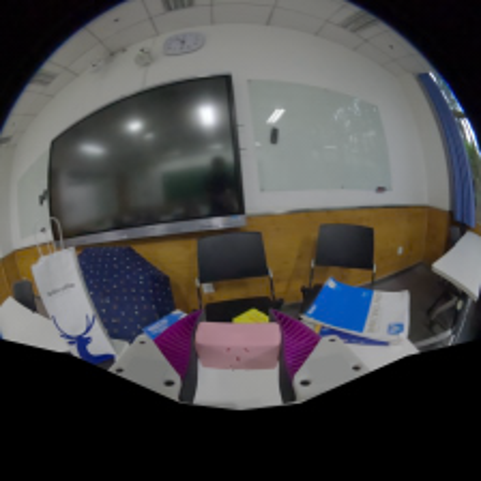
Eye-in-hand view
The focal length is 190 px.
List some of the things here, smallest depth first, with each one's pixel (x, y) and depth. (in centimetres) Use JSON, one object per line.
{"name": "blue and white book", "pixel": [159, 327], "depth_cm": 35.2}
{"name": "blue and white book", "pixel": [363, 312], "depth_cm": 40.0}
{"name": "yellow object", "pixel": [252, 316], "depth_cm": 44.9}
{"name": "large black display screen", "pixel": [164, 153], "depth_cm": 108.7}
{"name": "black chair", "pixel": [344, 245], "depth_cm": 115.3}
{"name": "black chair", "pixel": [239, 254], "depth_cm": 117.2}
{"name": "glass whiteboard", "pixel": [312, 138], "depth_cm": 126.3}

